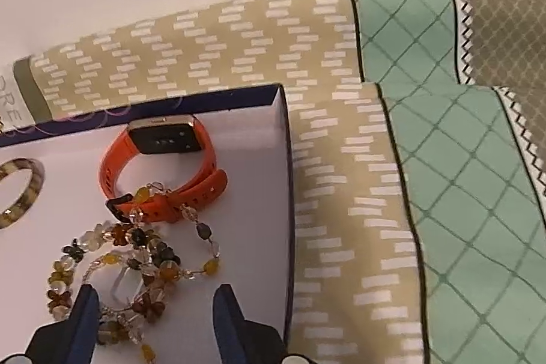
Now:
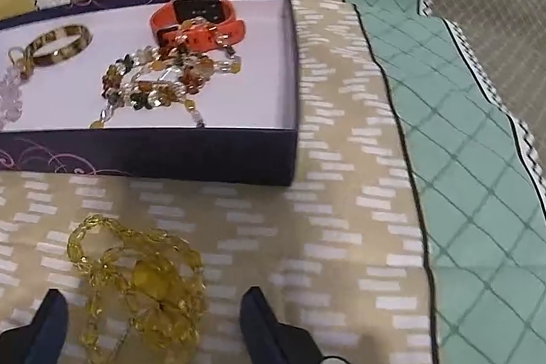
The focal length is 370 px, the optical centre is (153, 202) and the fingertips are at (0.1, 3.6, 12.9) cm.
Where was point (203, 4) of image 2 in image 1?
[169, 132]
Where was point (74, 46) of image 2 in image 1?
[21, 203]
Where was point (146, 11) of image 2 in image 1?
[100, 139]
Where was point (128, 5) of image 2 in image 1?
[78, 130]
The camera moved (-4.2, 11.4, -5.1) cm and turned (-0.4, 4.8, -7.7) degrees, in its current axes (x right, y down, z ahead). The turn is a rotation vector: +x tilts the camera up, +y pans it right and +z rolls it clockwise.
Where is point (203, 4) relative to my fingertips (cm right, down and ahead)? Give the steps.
In image 1: (169, 132)
Lens distortion: too large to triangulate
Depth by eye ~ 25.7 cm
Right of the camera ~ 3.9 cm
Down from the camera ~ -15.4 cm
Offset = (right, down, depth) - fingertips = (3.9, -15.4, 25.7) - (0.1, 3.6, 12.9) = (3.8, -19.0, 12.8) cm
Between the fingers? no
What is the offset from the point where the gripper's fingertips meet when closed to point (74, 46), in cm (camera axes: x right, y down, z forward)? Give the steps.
In image 1: (21, 203)
Lens distortion: too large to triangulate
Depth by eye ~ 27.8 cm
Right of the camera ~ -6.5 cm
Down from the camera ~ -12.7 cm
Offset = (right, down, depth) - fingertips = (-6.5, -12.7, 27.8) - (0.1, 3.6, 12.9) = (-6.6, -16.3, 14.9) cm
Between the fingers? no
